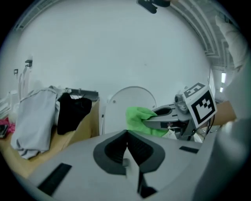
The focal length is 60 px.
Relative to the camera, is the green cloth seen at column 136, row 118 nearer than the lid seen at column 125, row 102? (yes/no)
yes

Relative to the camera, is the spot at column 144, row 149 nearer than the spot at column 166, row 84? (yes/no)
yes

Relative to the camera, is the spot at column 111, row 64 nearer than the spot at column 176, row 79? (yes/no)
yes

How much distance separates the camera from the spot at column 118, row 86? Report lengths in mm.
535

Checking: how far is the spot at column 138, row 79 from my camera right now? Report lengths in mm.
542

Depth estimate for the spot at column 93, row 74, please. Report lengths in mm.
468

How far are the green cloth seen at column 136, row 118 and the spot at column 118, row 86 from each other? Report lengths in mm.
420

